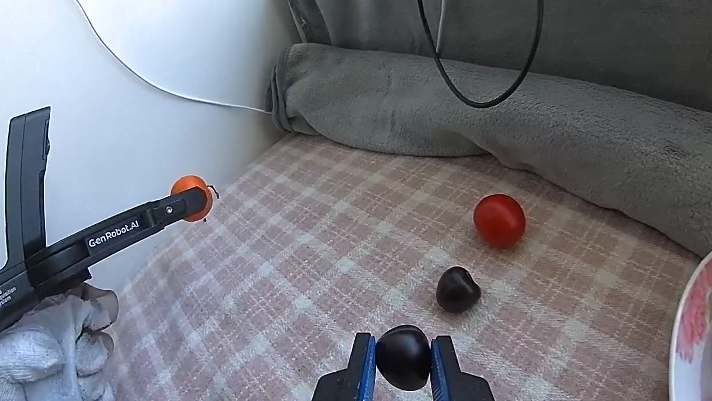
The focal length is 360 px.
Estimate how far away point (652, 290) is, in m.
0.168
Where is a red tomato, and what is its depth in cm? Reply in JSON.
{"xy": [498, 213], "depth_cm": 20.6}
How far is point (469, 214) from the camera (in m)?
0.242
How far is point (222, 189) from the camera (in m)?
0.361
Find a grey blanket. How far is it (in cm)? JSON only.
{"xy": [702, 179], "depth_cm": 14.5}
